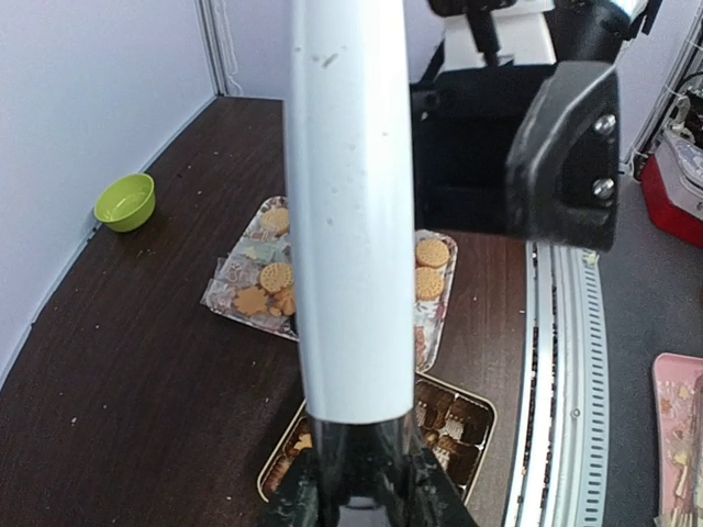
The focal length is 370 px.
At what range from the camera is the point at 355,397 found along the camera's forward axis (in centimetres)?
6.5

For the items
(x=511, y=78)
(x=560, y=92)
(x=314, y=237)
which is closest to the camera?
(x=314, y=237)

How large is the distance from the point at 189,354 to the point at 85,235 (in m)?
0.34

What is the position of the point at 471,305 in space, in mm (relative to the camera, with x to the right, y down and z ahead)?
(144, 41, 468)

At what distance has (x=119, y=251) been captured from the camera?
509mm

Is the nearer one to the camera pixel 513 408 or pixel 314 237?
pixel 314 237

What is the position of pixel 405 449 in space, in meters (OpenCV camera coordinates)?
(0.009, 0.037, 0.072)

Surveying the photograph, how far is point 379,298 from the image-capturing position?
0.06 meters

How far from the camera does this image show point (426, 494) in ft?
0.22

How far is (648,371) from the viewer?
0.40m

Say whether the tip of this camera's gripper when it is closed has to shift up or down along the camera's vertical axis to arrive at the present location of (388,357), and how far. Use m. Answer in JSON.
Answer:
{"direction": "up", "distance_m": 0.038}

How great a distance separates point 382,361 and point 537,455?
0.40m

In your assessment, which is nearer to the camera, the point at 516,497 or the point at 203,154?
the point at 516,497

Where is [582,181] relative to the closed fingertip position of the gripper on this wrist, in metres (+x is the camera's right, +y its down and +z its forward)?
(0.067, -0.081, 0.004)

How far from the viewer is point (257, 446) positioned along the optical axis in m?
0.36

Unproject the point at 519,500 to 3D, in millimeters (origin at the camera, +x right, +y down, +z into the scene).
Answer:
(171, 245, 326)

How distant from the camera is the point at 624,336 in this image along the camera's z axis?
43.6cm

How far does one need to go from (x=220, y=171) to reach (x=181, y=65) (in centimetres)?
31.8

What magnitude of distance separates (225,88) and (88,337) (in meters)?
0.70

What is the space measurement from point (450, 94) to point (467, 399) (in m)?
0.30

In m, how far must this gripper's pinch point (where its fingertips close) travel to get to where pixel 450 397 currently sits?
0.29

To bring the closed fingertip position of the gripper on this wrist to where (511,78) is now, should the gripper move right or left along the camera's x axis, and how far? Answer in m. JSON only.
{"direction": "right", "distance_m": 0.048}

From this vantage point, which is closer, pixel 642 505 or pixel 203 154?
pixel 642 505

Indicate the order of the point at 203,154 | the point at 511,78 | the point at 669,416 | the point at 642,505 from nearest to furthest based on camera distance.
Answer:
1. the point at 511,78
2. the point at 642,505
3. the point at 669,416
4. the point at 203,154

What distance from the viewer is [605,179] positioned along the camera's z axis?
3.76 inches

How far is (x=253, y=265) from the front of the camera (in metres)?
0.48
